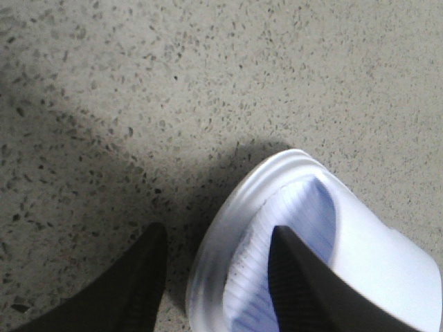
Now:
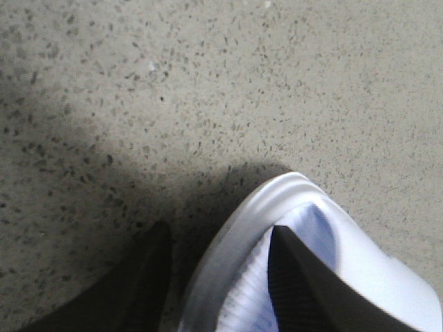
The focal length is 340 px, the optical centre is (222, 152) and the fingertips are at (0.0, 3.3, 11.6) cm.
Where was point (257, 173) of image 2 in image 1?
[264, 150]
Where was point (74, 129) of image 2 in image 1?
[99, 103]
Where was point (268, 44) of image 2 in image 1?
[273, 29]
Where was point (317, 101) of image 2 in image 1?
[320, 83]
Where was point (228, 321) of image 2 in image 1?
[233, 290]
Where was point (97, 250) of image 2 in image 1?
[121, 210]
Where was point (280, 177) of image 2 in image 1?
[283, 152]
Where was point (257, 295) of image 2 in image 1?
[260, 268]
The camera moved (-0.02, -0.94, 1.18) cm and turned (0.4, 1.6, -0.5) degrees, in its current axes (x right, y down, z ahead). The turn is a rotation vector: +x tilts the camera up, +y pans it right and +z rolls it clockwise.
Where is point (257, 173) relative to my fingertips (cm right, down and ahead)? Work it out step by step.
In image 1: (264, 150)
Lens distortion: small
Without the rotation = (264, 150) rotated by (-0.4, -1.6, 0.5) degrees = (254, 153)
Disparity in y = 153 - 173 = -20 px
Pixels from centre = 153 - 152 = 1 px
Depth = (focal length * move down - pixels from centre * move ahead) / disparity = (340 * (-0.94) - 1 * 1.18) / (-20) = (-319.6 - 1.18) / (-20) = -320.78 / (-20) = 16.0 cm
Right of the camera = (x - centre x) * depth / focal length = (257 - 222) * 16.0 / 340 = 1.6 cm
Down from the camera = (y - centre y) * depth / focal length = (173 - 152) * 16.0 / 340 = 1.0 cm
From the fingertips = (right, down, depth) - fingertips = (1.6, 1.0, 16.0) - (0.0, 3.3, 11.6) = (1.6, -2.3, 4.4) cm
Between the fingers? no
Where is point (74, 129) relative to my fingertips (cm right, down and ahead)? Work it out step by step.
In image 1: (99, 103)
Lens distortion: small
Without the rotation = (99, 103) rotated by (-0.4, -1.6, 0.5) degrees = (89, 104)
Disparity in y = 104 - 129 = -25 px
Pixels from centre = 104 - 152 = -48 px
Depth = (focal length * move down - pixels from centre * move ahead) / disparity = (340 * (-0.94) - (-48) * 1.18) / (-25) = (-319.6 - (-56.64)) / (-25) = -262.96 / (-25) = 10.5 cm
Right of the camera = (x - centre x) * depth / focal length = (74 - 222) * 10.5 / 340 = -4.6 cm
Down from the camera = (y - centre y) * depth / focal length = (129 - 152) * 10.5 / 340 = -0.7 cm
From the fingertips = (right, down, depth) - fingertips = (-4.6, -0.7, 10.5) - (0.0, 3.3, 11.6) = (-4.6, -4.0, -1.1) cm
Between the fingers? no
